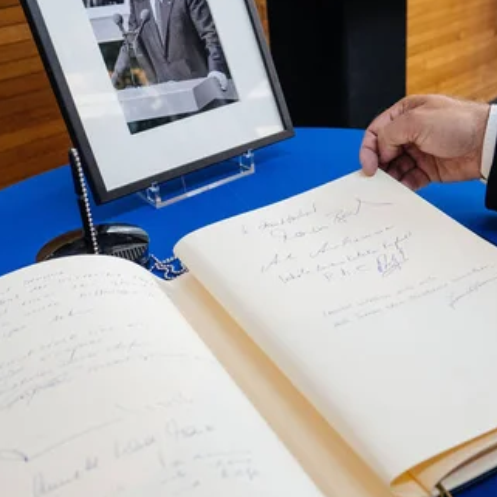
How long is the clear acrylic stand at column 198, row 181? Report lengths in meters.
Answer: 0.148 meters
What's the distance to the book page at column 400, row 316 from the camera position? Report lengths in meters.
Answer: 0.738 meters
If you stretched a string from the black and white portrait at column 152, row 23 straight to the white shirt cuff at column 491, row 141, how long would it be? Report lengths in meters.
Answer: 0.422 meters
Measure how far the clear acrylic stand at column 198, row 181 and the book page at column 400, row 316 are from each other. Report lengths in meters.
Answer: 0.444 meters
